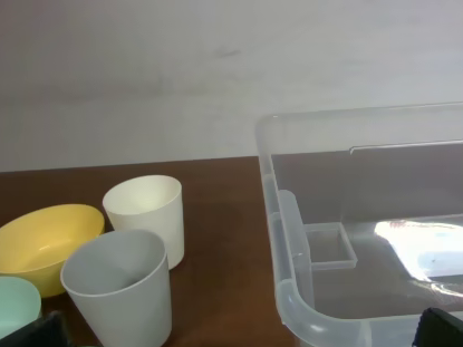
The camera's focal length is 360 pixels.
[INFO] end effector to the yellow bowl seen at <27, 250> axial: 26.4 centimeters
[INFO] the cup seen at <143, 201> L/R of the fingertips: left
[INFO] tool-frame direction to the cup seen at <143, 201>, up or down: down
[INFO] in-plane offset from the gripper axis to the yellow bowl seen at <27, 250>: 24.6 centimeters to the left; 15.2 centimeters down
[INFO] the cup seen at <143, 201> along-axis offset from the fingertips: 26.8 centimeters
